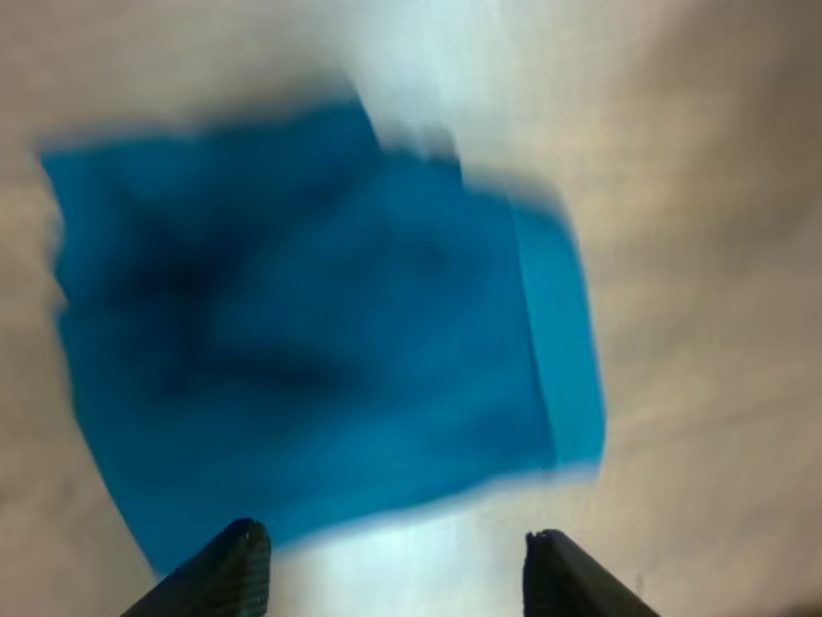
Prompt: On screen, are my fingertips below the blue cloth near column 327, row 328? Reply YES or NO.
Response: YES

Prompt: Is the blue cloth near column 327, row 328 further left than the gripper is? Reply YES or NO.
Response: YES

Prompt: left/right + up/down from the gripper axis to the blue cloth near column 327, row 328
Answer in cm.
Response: 3.9 cm left / 6.6 cm down

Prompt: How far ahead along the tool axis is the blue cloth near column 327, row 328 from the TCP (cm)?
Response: 22.4 cm

